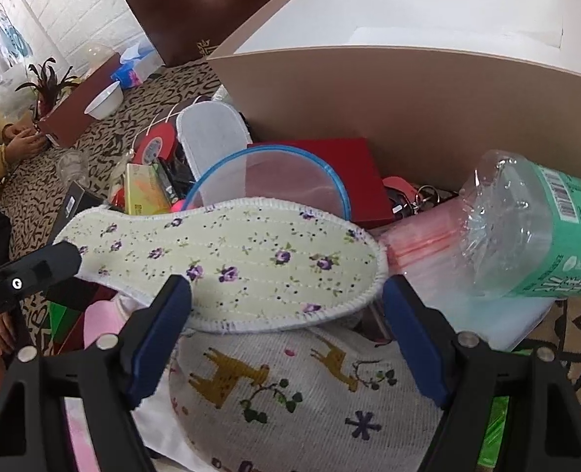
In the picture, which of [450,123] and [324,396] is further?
[450,123]

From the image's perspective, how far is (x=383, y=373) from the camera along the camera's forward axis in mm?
99

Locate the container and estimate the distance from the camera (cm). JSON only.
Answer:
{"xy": [444, 114], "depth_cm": 13.0}

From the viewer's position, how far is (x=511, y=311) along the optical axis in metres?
0.112

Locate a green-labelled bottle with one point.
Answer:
(562, 236)

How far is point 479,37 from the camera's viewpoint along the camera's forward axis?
257 millimetres

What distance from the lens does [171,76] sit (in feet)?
1.702

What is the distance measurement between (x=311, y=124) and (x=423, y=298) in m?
0.132

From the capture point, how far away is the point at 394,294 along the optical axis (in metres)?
0.098

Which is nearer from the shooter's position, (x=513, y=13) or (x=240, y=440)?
(x=240, y=440)

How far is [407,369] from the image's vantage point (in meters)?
0.096

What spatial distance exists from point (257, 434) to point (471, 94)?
164mm

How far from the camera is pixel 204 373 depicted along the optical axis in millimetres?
98

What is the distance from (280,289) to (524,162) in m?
0.110

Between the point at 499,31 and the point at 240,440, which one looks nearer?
the point at 240,440

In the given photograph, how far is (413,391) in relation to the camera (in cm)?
8.7

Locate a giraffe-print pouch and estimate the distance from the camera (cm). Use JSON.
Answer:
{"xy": [307, 394], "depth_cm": 9.2}

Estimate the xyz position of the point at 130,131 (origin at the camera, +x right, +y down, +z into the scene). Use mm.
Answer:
(-276, -173, 447)

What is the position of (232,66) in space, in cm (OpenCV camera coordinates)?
(-3.8, -10.9, 17.2)

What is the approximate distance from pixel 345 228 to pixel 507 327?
9.3cm
